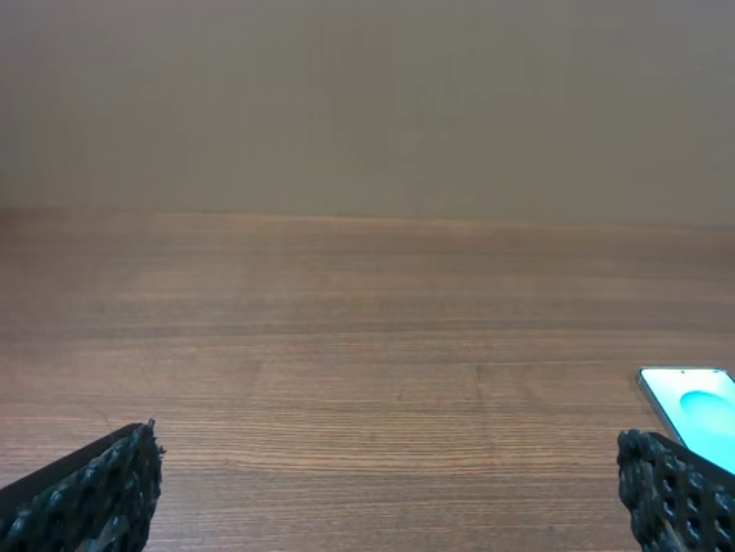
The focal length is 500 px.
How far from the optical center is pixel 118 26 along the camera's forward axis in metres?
0.55

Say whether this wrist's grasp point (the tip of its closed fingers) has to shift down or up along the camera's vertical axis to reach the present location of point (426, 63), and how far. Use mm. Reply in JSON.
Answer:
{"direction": "up", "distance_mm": 269}

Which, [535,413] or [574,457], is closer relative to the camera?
[574,457]

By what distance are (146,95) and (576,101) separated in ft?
1.62

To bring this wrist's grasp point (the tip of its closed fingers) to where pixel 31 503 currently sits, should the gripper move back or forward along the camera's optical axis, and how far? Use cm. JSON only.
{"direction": "back", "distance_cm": 2.8}

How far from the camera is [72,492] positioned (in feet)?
0.24

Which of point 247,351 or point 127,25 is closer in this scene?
point 247,351

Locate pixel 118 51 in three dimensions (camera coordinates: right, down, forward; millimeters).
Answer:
(-271, -245, 557)

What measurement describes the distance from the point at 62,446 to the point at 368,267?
300 mm

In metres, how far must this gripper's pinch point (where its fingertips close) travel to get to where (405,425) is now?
0.24

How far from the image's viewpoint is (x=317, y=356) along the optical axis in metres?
0.39

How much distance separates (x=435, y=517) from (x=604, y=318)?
0.27 metres

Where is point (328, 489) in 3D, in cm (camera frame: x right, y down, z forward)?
(-2.2, 12.3, 28.7)

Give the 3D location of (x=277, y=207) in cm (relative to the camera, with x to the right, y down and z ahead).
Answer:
(-11.3, -8.6, 64.0)

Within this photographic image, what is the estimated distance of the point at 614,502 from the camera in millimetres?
276

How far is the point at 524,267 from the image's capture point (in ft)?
1.71

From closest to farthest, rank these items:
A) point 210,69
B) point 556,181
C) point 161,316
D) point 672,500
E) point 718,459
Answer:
point 672,500
point 718,459
point 161,316
point 210,69
point 556,181

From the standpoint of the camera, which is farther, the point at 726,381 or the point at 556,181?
the point at 556,181

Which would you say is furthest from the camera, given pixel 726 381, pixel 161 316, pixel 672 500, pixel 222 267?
pixel 222 267

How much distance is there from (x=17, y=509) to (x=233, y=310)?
391mm

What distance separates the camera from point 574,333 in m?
0.42

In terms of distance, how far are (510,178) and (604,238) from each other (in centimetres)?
13.6

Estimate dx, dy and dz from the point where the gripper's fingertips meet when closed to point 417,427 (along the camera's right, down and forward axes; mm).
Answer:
(28, 66, 234)

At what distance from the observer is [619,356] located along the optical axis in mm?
392

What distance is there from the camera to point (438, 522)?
26.8 centimetres

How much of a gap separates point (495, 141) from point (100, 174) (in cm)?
48.3

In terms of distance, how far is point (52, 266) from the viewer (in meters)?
0.52
